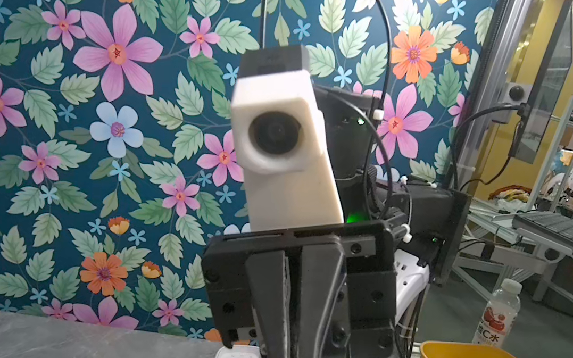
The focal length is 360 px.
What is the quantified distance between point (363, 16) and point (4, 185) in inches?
27.44

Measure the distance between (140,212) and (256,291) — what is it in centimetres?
60.9

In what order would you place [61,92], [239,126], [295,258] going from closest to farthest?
[239,126] → [295,258] → [61,92]

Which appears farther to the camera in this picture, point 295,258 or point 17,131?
point 17,131

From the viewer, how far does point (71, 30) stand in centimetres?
64.0

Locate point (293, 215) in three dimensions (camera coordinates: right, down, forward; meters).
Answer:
(0.004, 0.019, 0.191)

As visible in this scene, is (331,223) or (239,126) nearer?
(239,126)

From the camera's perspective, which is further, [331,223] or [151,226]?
[151,226]

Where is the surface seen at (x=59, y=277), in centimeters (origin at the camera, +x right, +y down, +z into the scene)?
(-44.6, 18.7, 71.1)

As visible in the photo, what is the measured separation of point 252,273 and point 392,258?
0.078 meters

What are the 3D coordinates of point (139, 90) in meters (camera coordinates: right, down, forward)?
(-0.253, -0.138, 0.663)

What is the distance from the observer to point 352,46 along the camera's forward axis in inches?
26.18

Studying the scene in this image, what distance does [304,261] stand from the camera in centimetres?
16.7

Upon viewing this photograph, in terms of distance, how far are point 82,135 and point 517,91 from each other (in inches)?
30.74

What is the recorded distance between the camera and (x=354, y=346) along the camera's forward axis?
183mm

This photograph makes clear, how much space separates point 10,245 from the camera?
692 millimetres

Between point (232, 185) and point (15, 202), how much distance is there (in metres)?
0.393

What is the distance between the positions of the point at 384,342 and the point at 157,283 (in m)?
0.644

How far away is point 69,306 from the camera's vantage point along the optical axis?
72.2cm

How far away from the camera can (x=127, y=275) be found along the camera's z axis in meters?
0.724

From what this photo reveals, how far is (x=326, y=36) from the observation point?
0.660 meters

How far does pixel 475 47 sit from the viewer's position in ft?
2.221

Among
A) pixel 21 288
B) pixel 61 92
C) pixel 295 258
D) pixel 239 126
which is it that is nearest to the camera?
pixel 239 126
